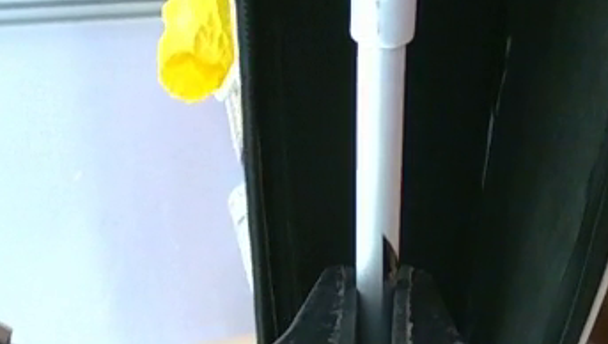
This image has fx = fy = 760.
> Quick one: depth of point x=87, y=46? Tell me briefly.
101.7cm.
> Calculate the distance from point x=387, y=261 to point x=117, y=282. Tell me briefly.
approx 88.5cm
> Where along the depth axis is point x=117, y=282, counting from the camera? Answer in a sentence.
It's roughly 96.3cm from the lens.
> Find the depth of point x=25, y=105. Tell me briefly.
98.5cm from the camera.
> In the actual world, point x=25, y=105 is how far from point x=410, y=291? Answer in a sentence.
I'd say 94.0cm.
